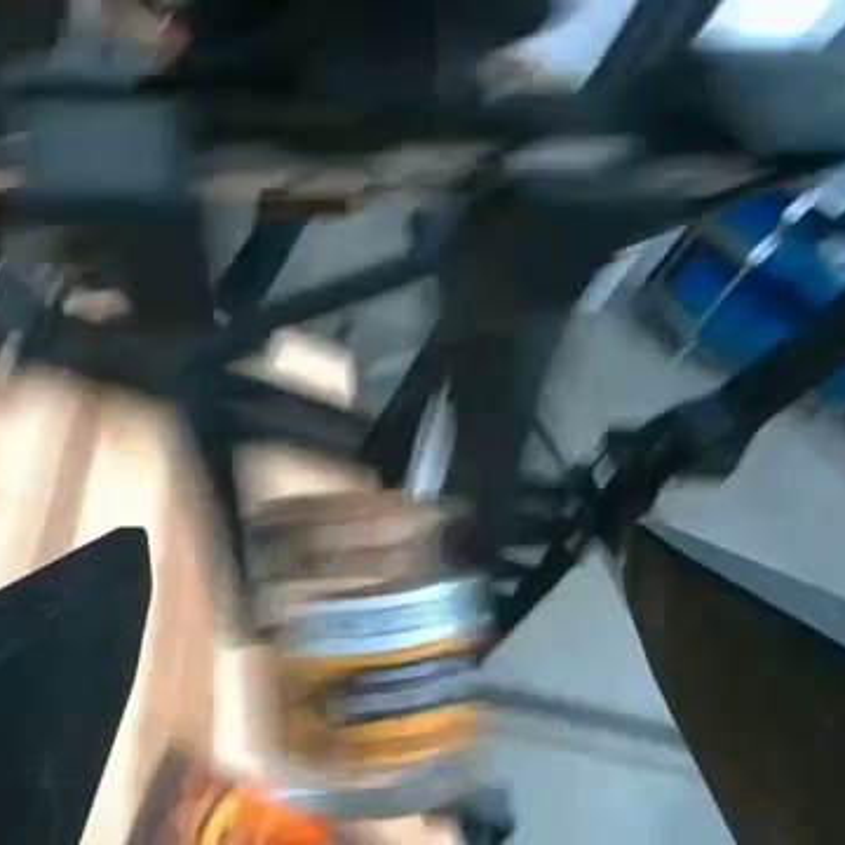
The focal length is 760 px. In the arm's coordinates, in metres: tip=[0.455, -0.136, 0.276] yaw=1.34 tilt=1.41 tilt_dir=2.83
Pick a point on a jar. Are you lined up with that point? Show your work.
Jar: pixel (362, 623)
Where the gripper would land if it went straight down: (321, 681)
Error right in the image ≈ 0.003 m
Error up in the image ≈ 0.006 m
Image right, in the arm's axes = (cos(yaw), sin(yaw)) = (cos(1.34), sin(1.34)) = (0.229, 0.973)
Image up, in the arm's axes = (-sin(yaw), cos(yaw)) = (-0.973, 0.229)
Move = error right × image right + error up × image up = 0.003 × (0.229, 0.973) + 0.006 × (-0.973, 0.229) = (-0.005, 0.004) m
Goal = tip + move = (0.455, -0.136) + (-0.005, 0.004) = (0.450, -0.132) m
Distance to move = √((-0.005)² + 0.004²) = 0.006 m
Lined up (within 0.02 m)? 0.006 < 0.02, so yes
